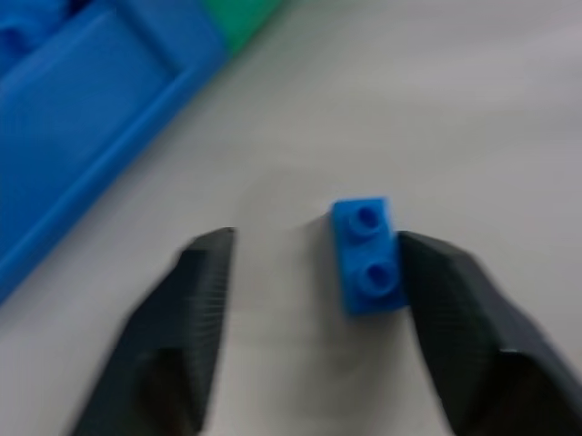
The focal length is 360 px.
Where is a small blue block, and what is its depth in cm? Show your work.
Position in the image: (366, 249)
Opposite edges: (360, 199), (376, 311)
Size in pixels = sqrt((376 - 360)^2 + (311 - 199)^2) = 113 px
Physical size: about 3.1 cm
Depth = focal length * physical size / size in pixels = 360 * 3.1 / 113 = 9.9 cm
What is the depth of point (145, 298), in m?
0.070
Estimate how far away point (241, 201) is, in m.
0.108
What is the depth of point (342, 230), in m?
0.097
